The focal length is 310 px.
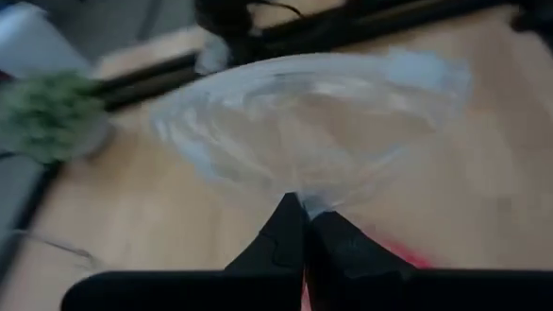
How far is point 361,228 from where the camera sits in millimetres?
303

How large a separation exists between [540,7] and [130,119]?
603 mm

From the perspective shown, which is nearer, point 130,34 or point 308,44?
point 308,44

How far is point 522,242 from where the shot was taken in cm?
25.3

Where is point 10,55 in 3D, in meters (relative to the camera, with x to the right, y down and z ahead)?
(-1.547, -0.583, 1.733)

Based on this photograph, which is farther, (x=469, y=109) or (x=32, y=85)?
(x=32, y=85)

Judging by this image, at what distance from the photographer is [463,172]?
29.8 cm

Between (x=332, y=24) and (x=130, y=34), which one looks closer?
(x=332, y=24)

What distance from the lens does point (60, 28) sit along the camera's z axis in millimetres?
3002

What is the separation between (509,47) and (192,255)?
438 millimetres

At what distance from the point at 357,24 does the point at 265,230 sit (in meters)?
0.42

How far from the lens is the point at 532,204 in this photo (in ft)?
0.87

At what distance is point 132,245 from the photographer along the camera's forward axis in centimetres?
38.8

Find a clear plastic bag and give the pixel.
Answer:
(317,114)

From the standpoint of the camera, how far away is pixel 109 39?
2.47 meters

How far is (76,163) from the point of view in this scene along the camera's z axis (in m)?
0.52

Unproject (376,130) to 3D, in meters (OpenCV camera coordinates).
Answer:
(0.113, -0.028, 0.350)

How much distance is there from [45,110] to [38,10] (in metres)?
1.91
